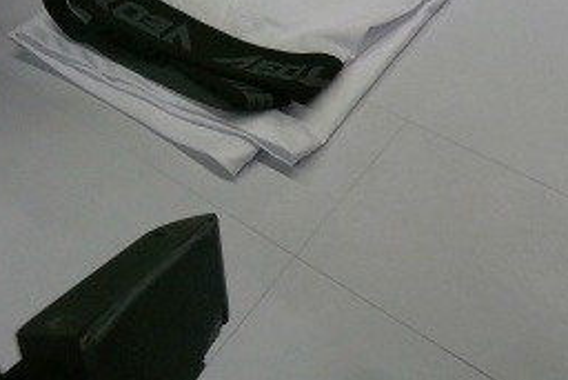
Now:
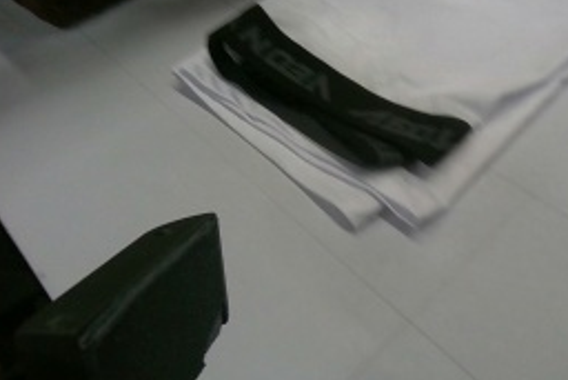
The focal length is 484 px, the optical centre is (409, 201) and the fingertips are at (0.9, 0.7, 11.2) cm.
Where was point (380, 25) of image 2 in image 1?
out of view
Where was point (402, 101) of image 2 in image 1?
[270, 44]
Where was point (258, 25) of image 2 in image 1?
out of view
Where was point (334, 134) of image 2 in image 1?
[200, 84]
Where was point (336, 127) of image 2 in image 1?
[201, 77]
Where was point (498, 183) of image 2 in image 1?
[374, 113]
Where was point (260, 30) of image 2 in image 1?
out of view
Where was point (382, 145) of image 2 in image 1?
[251, 88]
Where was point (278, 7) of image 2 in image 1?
out of view
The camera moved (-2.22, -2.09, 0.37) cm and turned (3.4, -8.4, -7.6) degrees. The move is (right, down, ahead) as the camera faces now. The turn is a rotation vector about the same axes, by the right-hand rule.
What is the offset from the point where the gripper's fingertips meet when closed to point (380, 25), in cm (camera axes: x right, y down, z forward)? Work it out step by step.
Match in image 1: out of view, so can't triangulate
Estimated depth ~ 32.6 cm
Right of the camera = (x - centre x) * depth / focal length = (380 - 409) * 32.6 / 484 = -2.0 cm
Down from the camera = (y - centre y) * depth / focal length = (25 - 201) * 32.6 / 484 = -11.9 cm
From the fingertips = (right, down, depth) - fingertips = (-2.0, -11.9, 32.6) - (0.9, 0.7, 11.2) = (-2.9, -12.6, 21.4) cm
Between the fingers? no
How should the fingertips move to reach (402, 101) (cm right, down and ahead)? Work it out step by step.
Match in image 1: (270, 44)
Lens distortion: small
Without the rotation = (270, 44) rotated by (-3.4, 8.4, 7.6) degrees = (365, 67)
Parallax in x = 365 - 402 = -37 px
Pixels from centre = 365 - 409 = -44 px
Depth = (focal length * move right - pixels from centre * move ahead) / parallax = (484 * (-2.22) - (-44) * 0.37) / (-37) = (-1074.48 - (-16.28)) / (-37) = -1058.2 / (-37) = 28.6 cm
Right of the camera = (x - centre x) * depth / focal length = (402 - 409) * 28.6 / 484 = -0.4 cm
Down from the camera = (y - centre y) * depth / focal length = (101 - 201) * 28.6 / 484 = -5.9 cm
From the fingertips = (right, down, depth) - fingertips = (-0.4, -5.9, 28.6) - (0.9, 0.7, 11.2) = (-1.3, -6.6, 17.4) cm
Between the fingers? no
